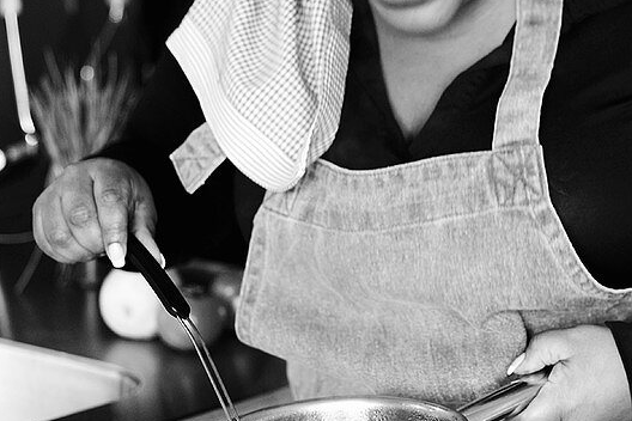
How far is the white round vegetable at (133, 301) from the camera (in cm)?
157.6
